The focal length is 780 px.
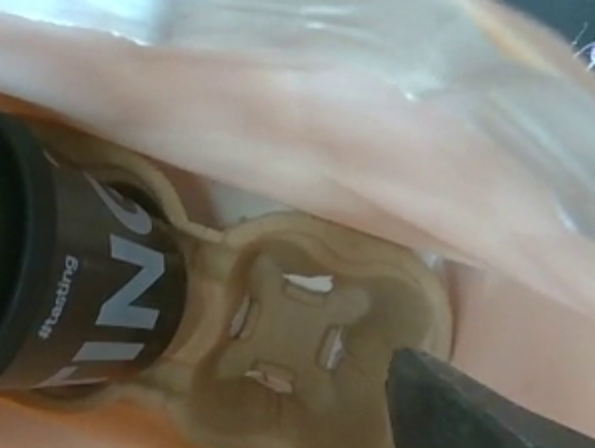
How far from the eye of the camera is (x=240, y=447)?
33.8 centimetres

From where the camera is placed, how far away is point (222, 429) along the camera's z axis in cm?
33.9

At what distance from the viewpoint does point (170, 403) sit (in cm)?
33.7

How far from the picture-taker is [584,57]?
1.147ft

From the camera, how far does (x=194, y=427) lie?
337 mm

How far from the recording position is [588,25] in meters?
0.348

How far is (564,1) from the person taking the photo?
34.5 centimetres

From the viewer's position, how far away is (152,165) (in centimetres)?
32.2

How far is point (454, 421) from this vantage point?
0.378 ft
